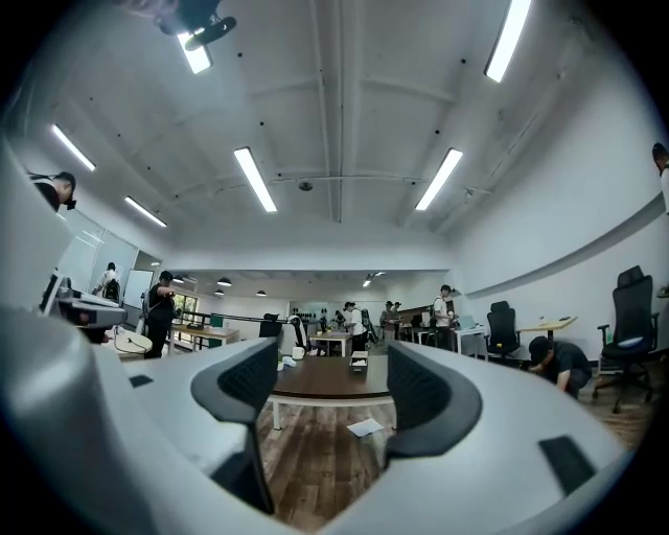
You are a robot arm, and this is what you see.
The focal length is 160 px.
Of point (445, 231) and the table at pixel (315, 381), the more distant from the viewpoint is point (445, 231).
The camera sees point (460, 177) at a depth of 213cm.
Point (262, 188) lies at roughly 202cm from the camera.
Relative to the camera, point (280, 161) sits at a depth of 239cm.
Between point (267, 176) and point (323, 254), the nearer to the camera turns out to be point (267, 176).
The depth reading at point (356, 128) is 170cm.
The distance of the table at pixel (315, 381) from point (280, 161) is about 306cm.
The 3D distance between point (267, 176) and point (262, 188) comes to 94cm.
